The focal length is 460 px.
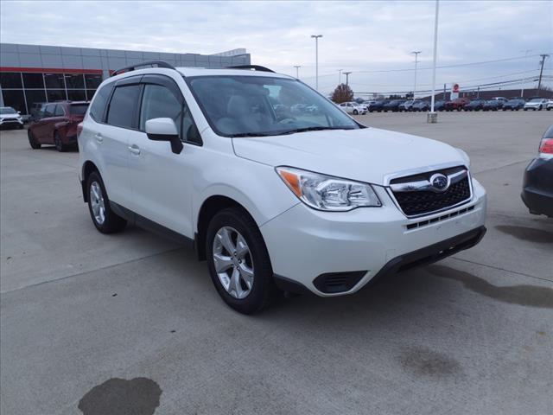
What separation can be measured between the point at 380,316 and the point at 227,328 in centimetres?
115

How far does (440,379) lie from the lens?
2.72 m

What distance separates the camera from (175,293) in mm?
4082

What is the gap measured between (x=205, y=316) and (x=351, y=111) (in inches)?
2210

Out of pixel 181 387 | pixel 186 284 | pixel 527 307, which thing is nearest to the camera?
pixel 181 387

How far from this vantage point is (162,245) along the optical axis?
5.41m

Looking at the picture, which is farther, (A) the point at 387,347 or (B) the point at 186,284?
(B) the point at 186,284

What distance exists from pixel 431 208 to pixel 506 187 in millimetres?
5688

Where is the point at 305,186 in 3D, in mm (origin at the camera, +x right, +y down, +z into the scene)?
(183, -134, 2938)

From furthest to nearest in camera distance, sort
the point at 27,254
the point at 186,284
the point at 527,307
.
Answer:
1. the point at 27,254
2. the point at 186,284
3. the point at 527,307

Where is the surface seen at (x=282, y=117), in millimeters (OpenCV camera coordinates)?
(50, -800, 4117)

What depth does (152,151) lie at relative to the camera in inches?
169

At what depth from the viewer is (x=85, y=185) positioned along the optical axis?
20.2 ft

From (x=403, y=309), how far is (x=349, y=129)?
1694 mm

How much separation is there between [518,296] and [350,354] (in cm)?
166

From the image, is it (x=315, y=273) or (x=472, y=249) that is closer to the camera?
(x=315, y=273)

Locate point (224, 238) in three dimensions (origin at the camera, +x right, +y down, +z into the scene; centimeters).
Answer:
(-40, 23, 354)

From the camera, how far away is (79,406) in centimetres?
263

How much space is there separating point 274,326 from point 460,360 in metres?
1.27

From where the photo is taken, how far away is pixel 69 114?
1647 cm

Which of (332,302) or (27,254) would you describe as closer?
(332,302)

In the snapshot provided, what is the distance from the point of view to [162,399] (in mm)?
2646

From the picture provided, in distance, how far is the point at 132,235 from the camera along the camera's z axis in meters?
5.85
